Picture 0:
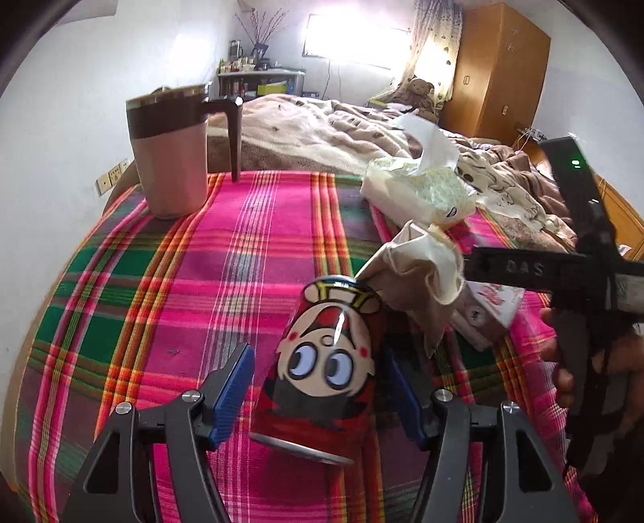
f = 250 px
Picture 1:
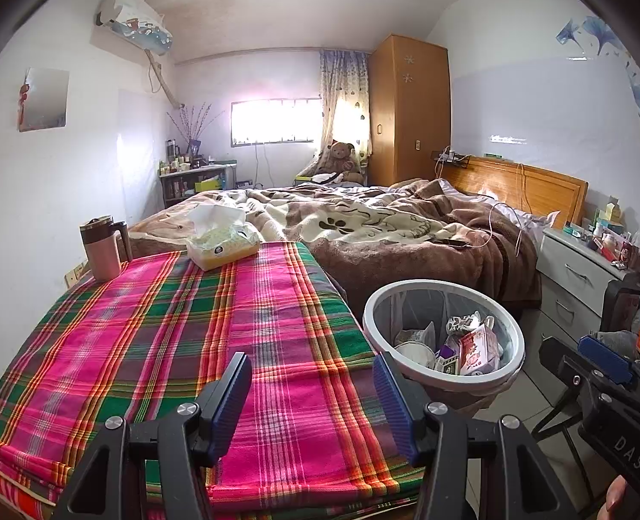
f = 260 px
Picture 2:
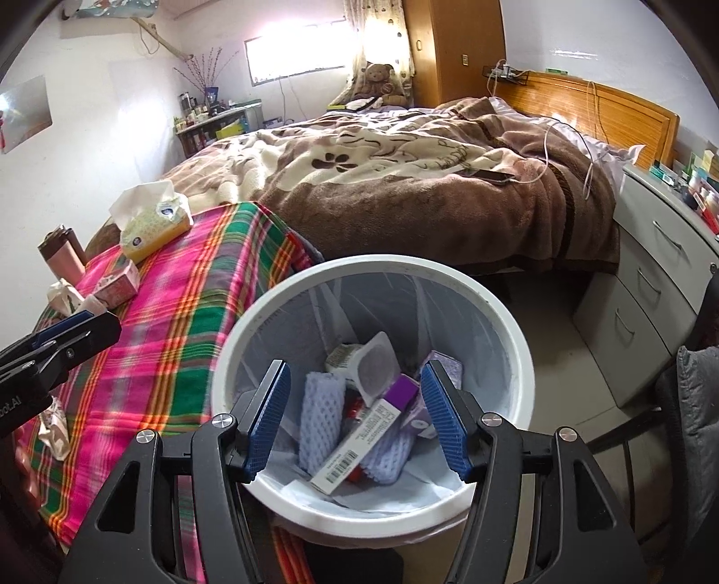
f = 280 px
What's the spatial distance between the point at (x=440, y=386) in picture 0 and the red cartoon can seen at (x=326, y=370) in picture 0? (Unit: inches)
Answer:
Just about 4 in.
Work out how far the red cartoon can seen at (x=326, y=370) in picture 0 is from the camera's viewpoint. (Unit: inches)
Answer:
That's 4 in.
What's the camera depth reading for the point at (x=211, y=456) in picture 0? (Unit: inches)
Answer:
That's 4 in.
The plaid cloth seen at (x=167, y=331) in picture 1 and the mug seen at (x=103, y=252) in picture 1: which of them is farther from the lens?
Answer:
the mug
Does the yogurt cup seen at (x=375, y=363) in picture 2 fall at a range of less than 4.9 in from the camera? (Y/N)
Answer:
N
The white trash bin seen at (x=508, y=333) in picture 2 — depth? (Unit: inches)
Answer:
About 7 in.
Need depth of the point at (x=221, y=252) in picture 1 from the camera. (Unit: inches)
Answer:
Depth: 19 in.
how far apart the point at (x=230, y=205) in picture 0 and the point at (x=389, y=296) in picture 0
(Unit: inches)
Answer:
Straight line: 8 in.
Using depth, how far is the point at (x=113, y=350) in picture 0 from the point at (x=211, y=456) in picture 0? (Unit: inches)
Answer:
approx 4 in
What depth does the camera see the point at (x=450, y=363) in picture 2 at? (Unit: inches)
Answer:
Somewhere near 10 in.
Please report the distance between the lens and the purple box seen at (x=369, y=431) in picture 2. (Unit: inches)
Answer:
Approximately 9 in.
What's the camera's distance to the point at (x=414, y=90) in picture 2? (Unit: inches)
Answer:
The point at (x=414, y=90) in picture 2 sits about 76 in away.
